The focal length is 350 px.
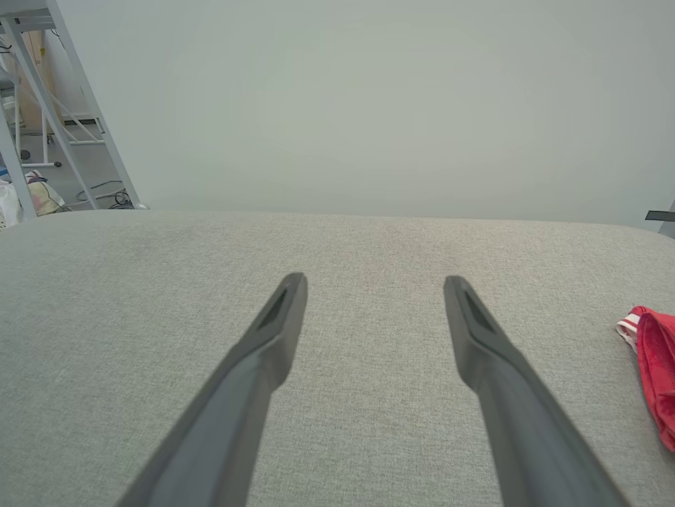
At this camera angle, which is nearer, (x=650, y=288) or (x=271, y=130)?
(x=650, y=288)

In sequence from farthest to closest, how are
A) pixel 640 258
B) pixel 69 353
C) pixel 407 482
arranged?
1. pixel 640 258
2. pixel 69 353
3. pixel 407 482

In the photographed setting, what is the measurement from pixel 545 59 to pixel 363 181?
379 mm

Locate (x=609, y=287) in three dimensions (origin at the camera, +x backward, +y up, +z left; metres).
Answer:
(-0.337, -0.036, -0.285)

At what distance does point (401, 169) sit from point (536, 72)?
0.912 ft

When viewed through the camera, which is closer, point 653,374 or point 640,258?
point 653,374

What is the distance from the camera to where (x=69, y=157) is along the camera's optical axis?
1.412m

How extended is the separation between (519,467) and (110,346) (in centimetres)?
36.6

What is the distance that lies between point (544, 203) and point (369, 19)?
0.466 metres

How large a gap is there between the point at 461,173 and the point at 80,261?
24.70 inches

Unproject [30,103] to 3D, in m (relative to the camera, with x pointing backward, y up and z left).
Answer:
(-2.287, 0.977, 1.995)

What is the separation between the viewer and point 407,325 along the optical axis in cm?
31.3

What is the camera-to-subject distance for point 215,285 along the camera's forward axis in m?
0.386

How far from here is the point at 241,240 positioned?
1.536 feet

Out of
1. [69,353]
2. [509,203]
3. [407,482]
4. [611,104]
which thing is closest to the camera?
[407,482]

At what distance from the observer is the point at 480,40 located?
52.8 cm

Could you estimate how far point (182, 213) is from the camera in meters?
0.571

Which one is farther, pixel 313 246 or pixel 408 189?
pixel 408 189

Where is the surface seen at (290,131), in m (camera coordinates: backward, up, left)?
(-0.699, 0.245, 0.093)

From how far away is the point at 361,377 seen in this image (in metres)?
0.275

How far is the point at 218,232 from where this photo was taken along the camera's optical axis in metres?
0.493

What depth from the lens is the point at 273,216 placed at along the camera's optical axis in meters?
0.537

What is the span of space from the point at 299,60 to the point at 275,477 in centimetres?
62.7
